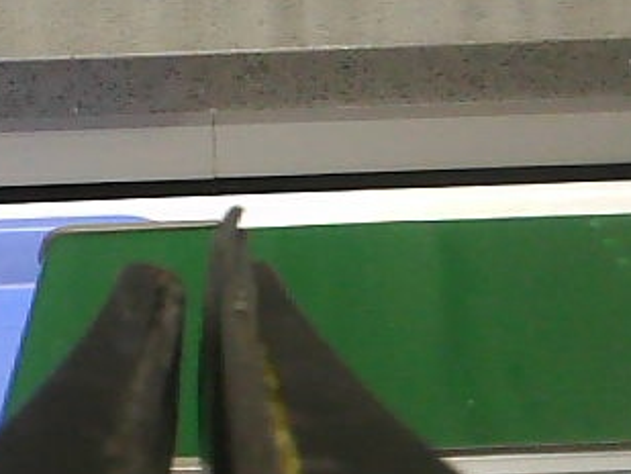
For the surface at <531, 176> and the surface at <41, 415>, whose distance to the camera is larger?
the surface at <531, 176>

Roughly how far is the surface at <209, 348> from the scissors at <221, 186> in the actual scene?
no scissors in view

